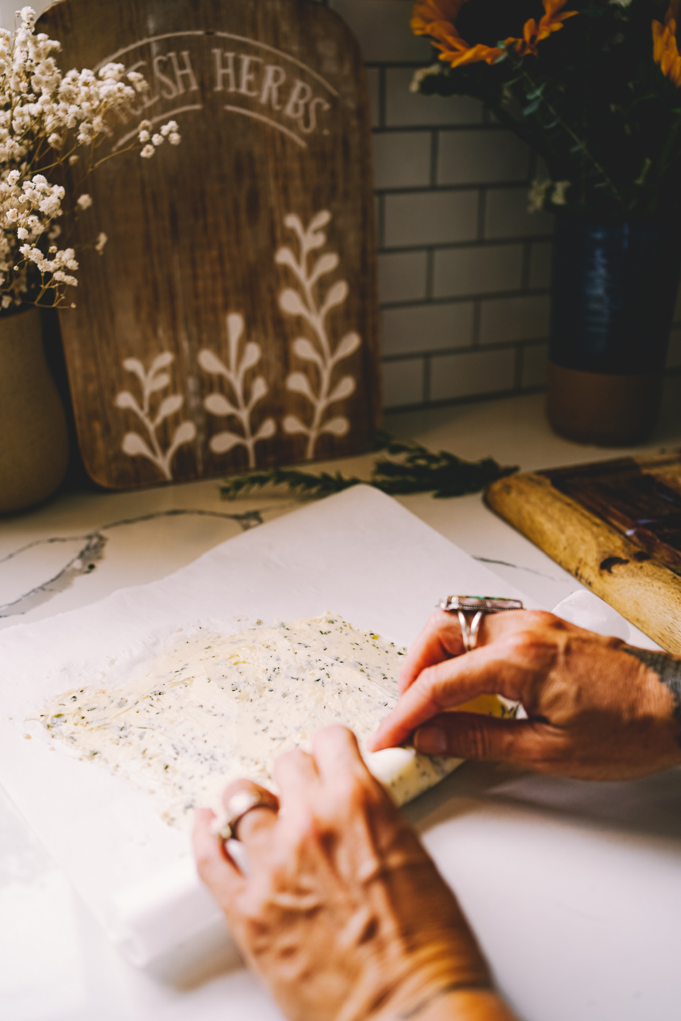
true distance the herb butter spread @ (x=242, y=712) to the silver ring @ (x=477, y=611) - 12.1 cm
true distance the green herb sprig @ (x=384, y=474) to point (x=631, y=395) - 18.5 cm
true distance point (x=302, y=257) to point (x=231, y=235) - 5.2 cm
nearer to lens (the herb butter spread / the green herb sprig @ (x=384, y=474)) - the herb butter spread
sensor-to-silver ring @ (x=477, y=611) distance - 50.0 cm
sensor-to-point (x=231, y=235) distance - 72.2 cm
